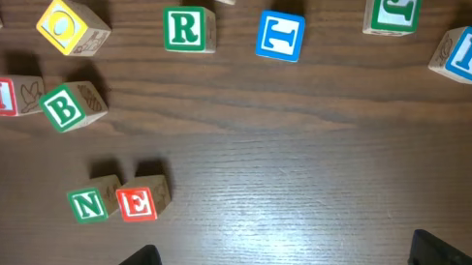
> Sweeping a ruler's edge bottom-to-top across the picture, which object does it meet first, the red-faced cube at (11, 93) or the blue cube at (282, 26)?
The red-faced cube
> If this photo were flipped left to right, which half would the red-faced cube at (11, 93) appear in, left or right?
Right
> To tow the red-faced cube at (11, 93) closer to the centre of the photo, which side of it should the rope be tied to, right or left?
Right
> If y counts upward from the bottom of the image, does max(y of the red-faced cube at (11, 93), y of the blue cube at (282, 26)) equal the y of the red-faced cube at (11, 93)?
No
